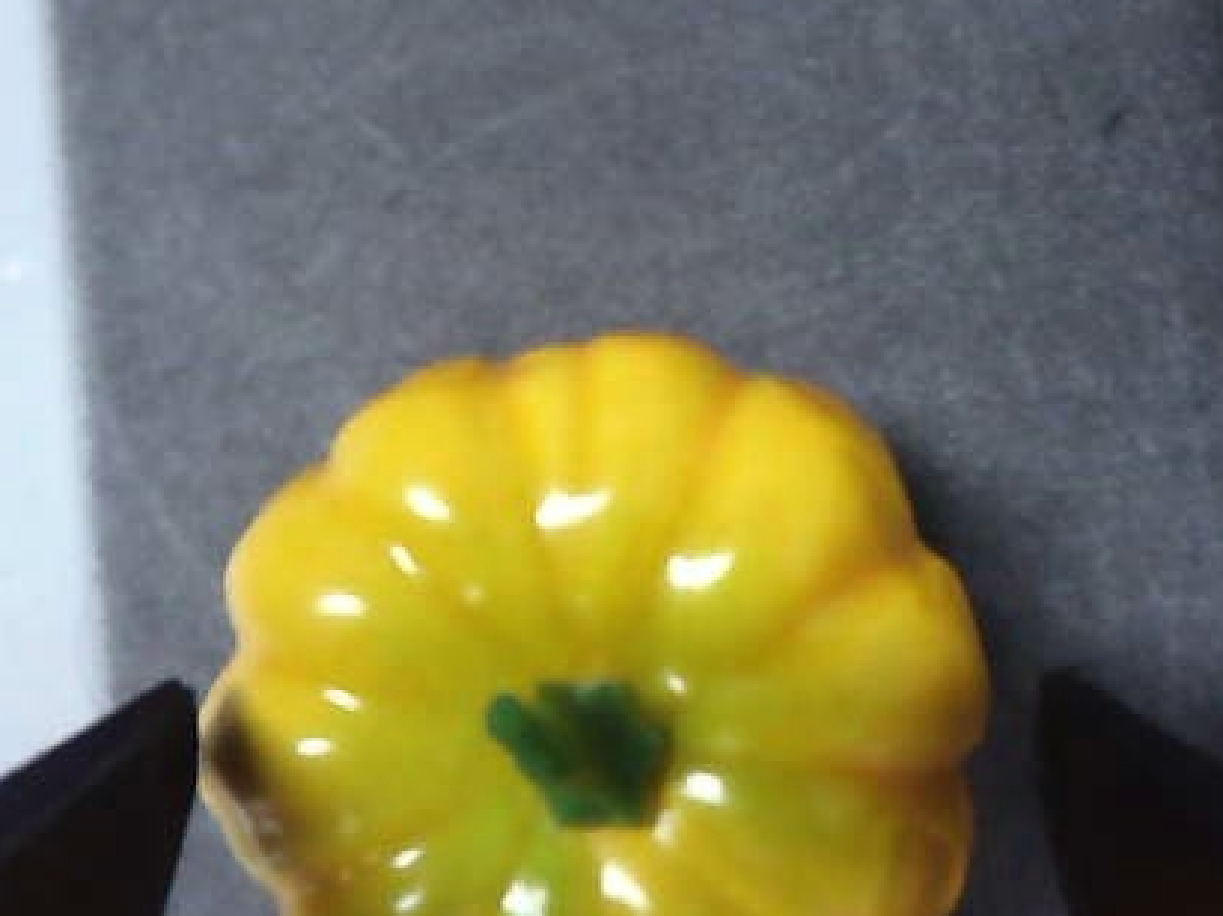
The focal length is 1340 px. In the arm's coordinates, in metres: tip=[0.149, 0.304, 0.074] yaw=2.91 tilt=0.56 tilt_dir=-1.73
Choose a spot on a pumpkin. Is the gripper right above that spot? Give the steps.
Pumpkin: pixel (599, 718)
Going straight down, the gripper lands at: (626, 722)
Offset right in the image ≈ -0.002 m
Offset up in the image ≈ 0.001 m
Image right, in the arm's axes = (cos(yaw), sin(yaw)) = (cos(2.91), sin(2.91)) = (-0.973, 0.230)
Image up, in the arm's axes = (-sin(yaw), cos(yaw)) = (-0.230, -0.973)
Move = offset right × image right + offset up × image up = -0.002 × (-0.973, 0.230) + 0.001 × (-0.230, -0.973) = (0.002, -0.001) m
Target = tip + move = (0.149, 0.304) + (0.002, -0.001) = (0.151, 0.303) m
Length of the move = √(0.002² + (-0.001)²) = 0.002 m
Lined up (within 0.02 m)? 0.002 < 0.02, so yes
